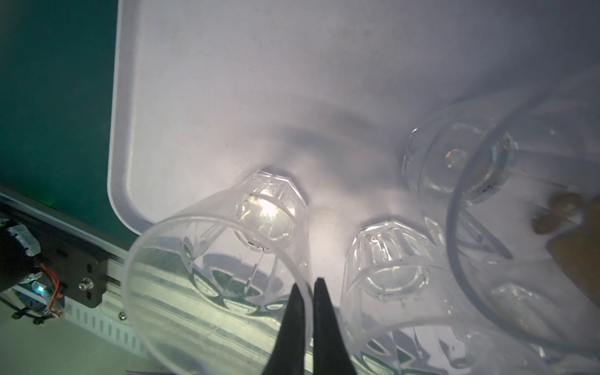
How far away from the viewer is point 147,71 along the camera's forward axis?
16.5 cm

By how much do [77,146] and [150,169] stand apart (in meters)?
0.081

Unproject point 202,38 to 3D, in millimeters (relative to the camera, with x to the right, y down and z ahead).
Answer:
(-72, -90, 152)

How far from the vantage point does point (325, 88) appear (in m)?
0.145

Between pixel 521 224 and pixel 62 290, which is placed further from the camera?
pixel 62 290

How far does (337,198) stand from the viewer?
0.533 ft

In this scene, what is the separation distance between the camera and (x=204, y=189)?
0.181 metres

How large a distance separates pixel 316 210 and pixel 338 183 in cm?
2.7

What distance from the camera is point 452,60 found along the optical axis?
130 millimetres

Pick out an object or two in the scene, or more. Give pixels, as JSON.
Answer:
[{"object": "corner tumbler", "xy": [269, 211]}]

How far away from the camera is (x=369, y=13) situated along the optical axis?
131mm

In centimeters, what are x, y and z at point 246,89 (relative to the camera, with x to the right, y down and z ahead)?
(-4.1, -5.7, 15.5)

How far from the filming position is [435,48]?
130 mm

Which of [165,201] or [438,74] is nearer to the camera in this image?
[438,74]

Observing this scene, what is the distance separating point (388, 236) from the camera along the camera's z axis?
162 millimetres

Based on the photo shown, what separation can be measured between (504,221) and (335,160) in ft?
0.400

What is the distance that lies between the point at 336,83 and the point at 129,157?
0.608 feet

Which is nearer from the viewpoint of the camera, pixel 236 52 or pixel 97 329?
pixel 236 52
